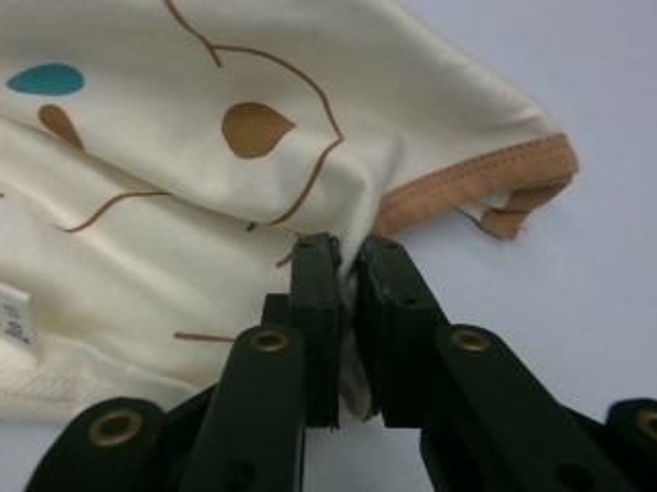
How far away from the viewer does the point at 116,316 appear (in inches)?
3.75

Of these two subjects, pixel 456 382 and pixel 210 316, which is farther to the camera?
pixel 210 316

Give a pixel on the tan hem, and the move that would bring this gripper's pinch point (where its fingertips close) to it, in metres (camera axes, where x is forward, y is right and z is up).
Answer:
(479, 179), offset (0.008, 0.037, 0.024)

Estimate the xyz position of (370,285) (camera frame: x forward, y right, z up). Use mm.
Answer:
(87, 8, -8)

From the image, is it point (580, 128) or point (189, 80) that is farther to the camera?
point (580, 128)

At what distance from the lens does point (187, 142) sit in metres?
0.120

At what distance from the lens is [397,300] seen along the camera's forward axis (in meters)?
0.077

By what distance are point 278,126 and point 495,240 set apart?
0.261 ft

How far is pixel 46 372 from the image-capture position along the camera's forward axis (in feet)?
0.284

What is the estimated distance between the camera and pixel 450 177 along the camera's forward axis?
0.402 feet

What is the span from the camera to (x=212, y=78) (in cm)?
12.6

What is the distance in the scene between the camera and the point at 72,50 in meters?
0.119

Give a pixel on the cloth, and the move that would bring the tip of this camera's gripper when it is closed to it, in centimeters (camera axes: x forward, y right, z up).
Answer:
(130, 206), offset (-0.2, -5.4, 1.7)

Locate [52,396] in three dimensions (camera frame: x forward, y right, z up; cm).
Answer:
(8.5, -5.4, -3.0)

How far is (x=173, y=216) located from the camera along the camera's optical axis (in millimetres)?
112

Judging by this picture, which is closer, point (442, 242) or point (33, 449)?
point (33, 449)

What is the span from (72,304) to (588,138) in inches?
7.39

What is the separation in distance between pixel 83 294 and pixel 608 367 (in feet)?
0.501
